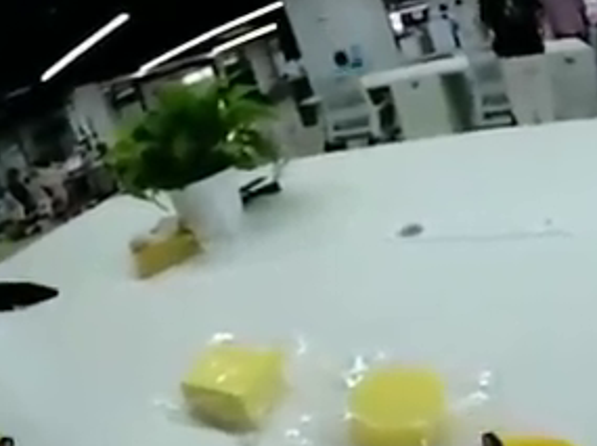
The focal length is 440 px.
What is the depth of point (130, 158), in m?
0.878
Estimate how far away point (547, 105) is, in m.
2.265
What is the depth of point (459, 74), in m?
2.889
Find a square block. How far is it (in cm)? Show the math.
Position in the image: (233, 380)
Edge pixels: (183, 379), (280, 393)
Span in the image = √((280 - 183)² + (393 - 379)²) = 98 px
Actual span ≈ 9.7 cm
Depth = focal length × actual span / span in the image = 440 × 9.7 / 98 = 43.6 cm
